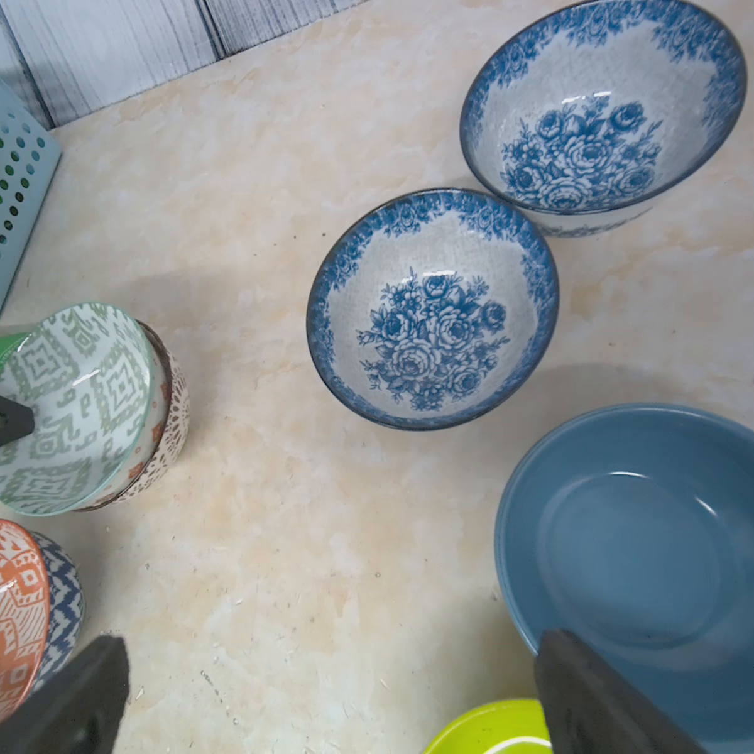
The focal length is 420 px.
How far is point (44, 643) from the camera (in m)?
0.23
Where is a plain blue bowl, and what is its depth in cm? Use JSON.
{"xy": [677, 545], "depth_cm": 18.6}
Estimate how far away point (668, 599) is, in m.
0.18
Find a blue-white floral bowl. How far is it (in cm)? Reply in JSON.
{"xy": [433, 294], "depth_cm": 25.9}
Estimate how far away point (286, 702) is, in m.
0.23
